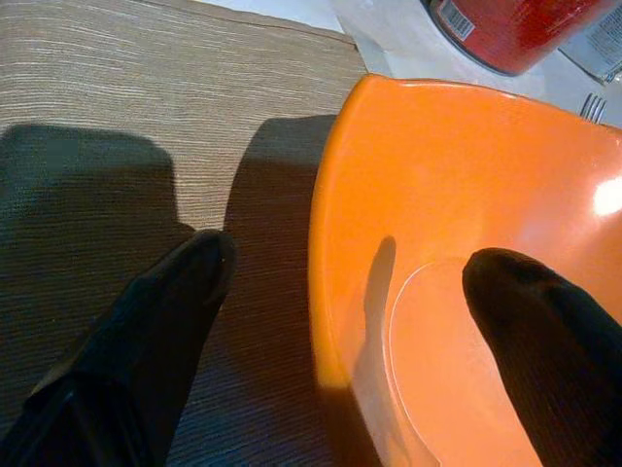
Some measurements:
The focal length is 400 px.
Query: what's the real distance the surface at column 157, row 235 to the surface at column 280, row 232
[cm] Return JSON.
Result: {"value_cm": 4.2}
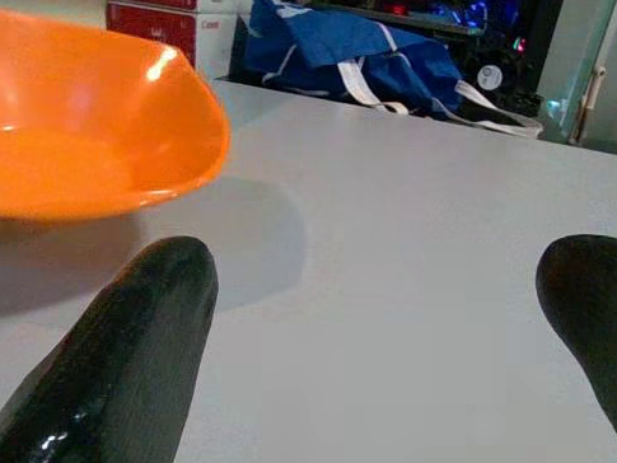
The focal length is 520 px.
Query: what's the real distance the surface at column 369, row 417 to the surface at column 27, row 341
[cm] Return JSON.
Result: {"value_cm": 14.6}
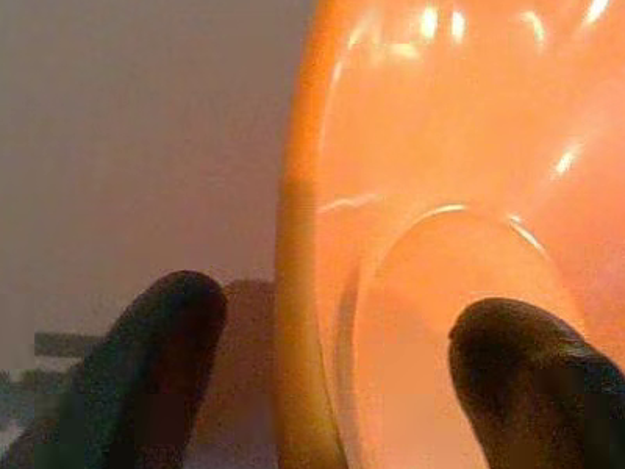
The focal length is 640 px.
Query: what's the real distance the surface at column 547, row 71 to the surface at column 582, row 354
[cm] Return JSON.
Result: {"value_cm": 10.1}
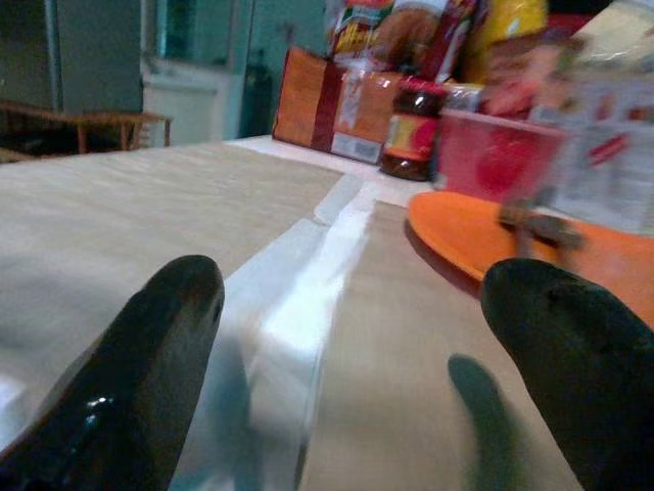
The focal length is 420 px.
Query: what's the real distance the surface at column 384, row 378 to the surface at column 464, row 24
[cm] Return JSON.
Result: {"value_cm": 47.0}
